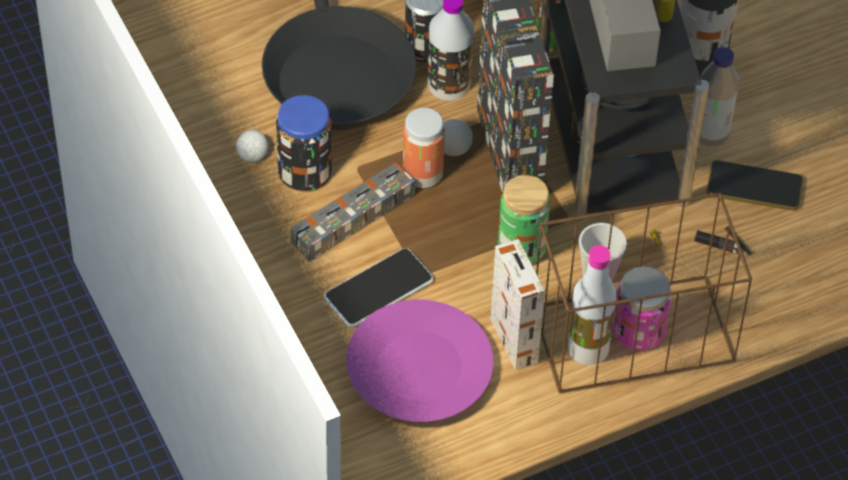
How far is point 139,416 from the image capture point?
4609 mm

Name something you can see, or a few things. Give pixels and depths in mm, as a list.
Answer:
- plate (419, 360): 3858 mm
- jar (524, 214): 3864 mm

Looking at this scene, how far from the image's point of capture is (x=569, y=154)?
407.8 cm

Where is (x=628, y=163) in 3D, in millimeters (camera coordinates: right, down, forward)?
(313, -117, 4070)

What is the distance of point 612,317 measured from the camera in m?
3.80

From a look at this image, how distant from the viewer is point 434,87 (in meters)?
4.15

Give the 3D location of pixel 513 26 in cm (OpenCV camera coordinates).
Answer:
(13.0, -31.0, 386.0)

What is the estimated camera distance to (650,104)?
397.1 cm

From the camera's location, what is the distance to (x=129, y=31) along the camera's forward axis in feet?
13.87

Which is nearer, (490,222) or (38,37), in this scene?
(490,222)

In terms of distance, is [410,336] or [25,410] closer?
[410,336]

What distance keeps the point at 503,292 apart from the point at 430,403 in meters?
0.19

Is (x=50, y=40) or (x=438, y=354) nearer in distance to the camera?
(x=438, y=354)

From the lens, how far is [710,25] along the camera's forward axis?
13.444 ft

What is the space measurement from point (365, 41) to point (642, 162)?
49.3 cm

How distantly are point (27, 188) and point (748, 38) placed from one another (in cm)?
142.7

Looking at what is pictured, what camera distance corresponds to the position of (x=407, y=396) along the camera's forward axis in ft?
12.54

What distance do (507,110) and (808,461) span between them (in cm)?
104.2
